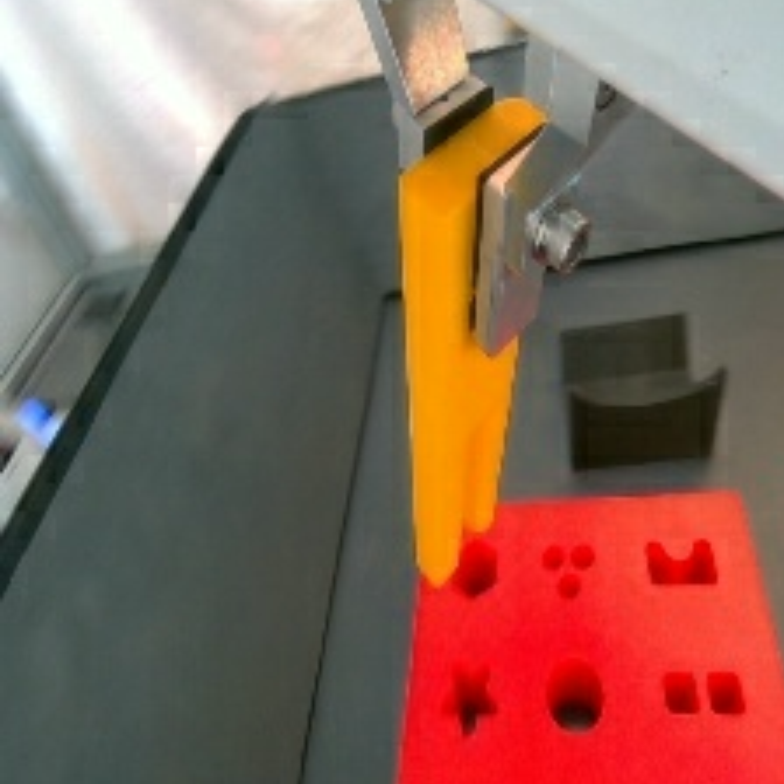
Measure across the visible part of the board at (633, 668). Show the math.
Physical size ≈ 22.8 cm
Edge pixels: (411, 668), (782, 668)
Size in the image = 782 − 411 = 371 px
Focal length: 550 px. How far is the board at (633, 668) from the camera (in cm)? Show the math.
Depth = focal length × physical size ÷ size in the image = 550 × 22.8 ÷ 371 = 33.8 cm
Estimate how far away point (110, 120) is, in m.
0.922
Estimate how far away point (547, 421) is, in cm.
52.8
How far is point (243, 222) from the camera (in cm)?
56.8
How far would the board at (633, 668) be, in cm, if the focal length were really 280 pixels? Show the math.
Depth = focal length × physical size ÷ size in the image = 280 × 22.8 ÷ 371 = 17.2 cm
